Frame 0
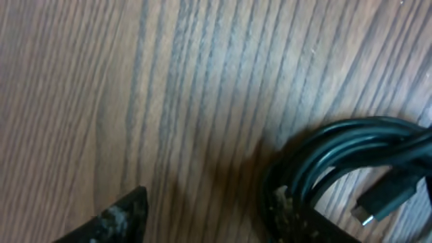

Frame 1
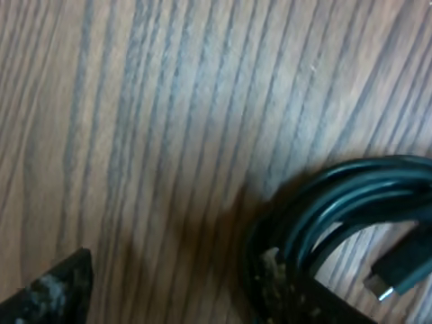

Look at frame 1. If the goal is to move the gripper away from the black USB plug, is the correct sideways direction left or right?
left
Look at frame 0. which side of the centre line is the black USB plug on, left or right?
right
